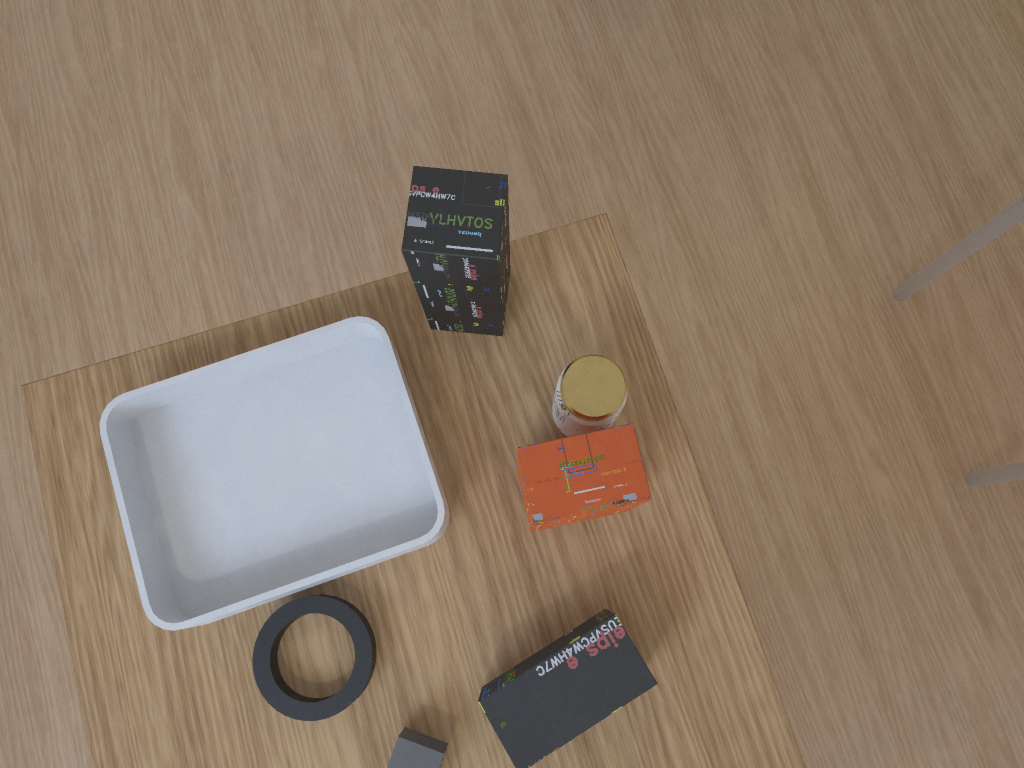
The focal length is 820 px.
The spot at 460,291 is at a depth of 69 cm.
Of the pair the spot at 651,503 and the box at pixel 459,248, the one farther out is the spot at 651,503.
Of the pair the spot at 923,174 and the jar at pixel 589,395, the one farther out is the spot at 923,174.
